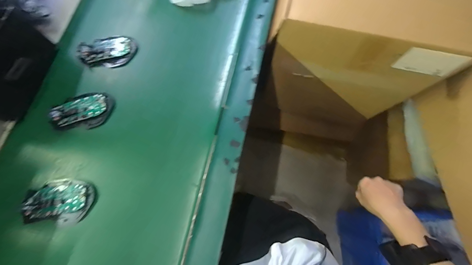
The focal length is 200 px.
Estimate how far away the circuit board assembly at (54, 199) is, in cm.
35.3
